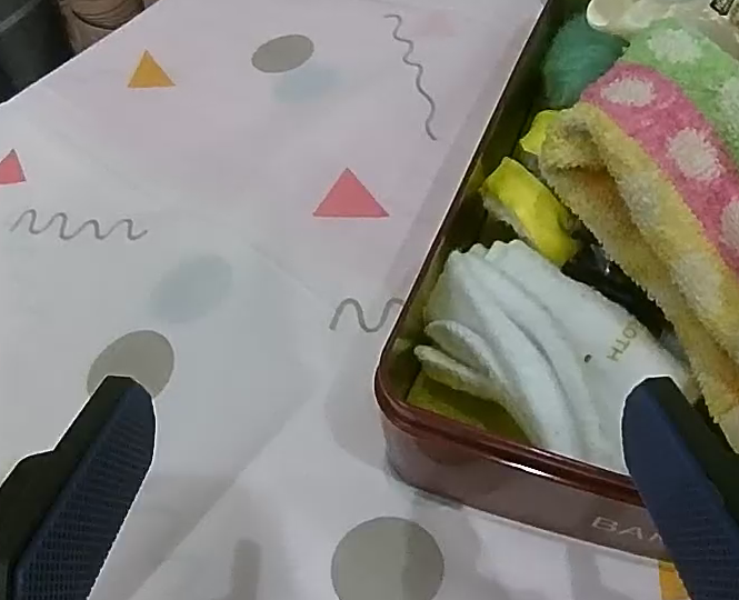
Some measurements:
The spot at pixel (248,11) closer than 600 millimeters to the lens? Return a boolean. True
Which object lies further away from the lens, the spot at pixel (630,219) or the spot at pixel (39,18)? spot at pixel (39,18)
Which is closer to where the photo was taken from, the spot at pixel (22,592) or the spot at pixel (713,408)? spot at pixel (22,592)
Distance, the spot at pixel (39,18) to the spot at pixel (332,552), in mm? 697
